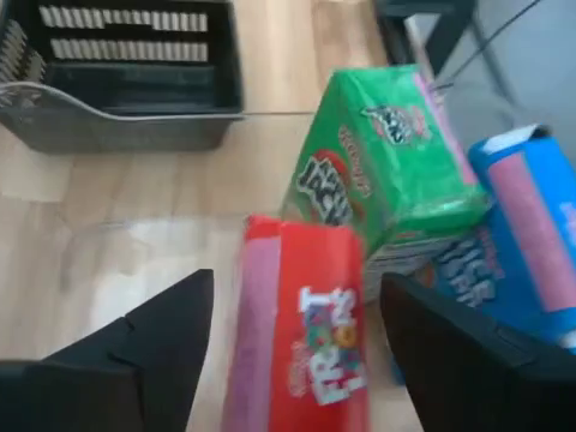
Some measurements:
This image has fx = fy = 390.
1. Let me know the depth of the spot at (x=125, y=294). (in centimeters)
22 cm
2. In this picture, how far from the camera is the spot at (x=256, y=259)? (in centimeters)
11 cm
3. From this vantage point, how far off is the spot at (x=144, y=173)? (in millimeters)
266 mm
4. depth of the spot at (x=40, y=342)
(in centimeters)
20 cm
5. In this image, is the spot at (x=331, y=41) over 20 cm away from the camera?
yes
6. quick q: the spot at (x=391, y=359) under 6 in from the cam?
no
